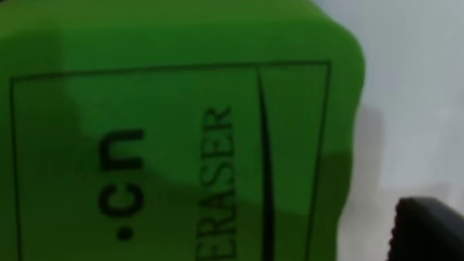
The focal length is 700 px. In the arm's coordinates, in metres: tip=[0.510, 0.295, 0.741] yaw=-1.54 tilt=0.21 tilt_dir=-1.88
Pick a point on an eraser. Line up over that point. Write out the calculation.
Eraser: at (163, 153)
Going straight down, the gripper lands at: (165, 223)
Error right in the picture ≈ -0.004 m
Error up in the picture ≈ 0.028 m
Picture right, in the arm's axes = (cos(yaw), sin(yaw)) = (cos(-1.54), sin(-1.54)) = (0.031, -1.000)
Picture up, in the arm's axes = (-sin(yaw), cos(yaw)) = (1.000, 0.031)
Move = error right · picture right + error up · picture up = -0.004 · (0.031, -1.000) + 0.028 · (1.000, 0.031) = (0.028, 0.005) m
Goal = tip + move = (0.510, 0.295) + (0.028, 0.005) = (0.538, 0.300) m
Distance to move = √(0.028² + 0.005²) = 0.028 m
Already lined up (within 0.02 m)? 0.028 ≥ 0.02, so no
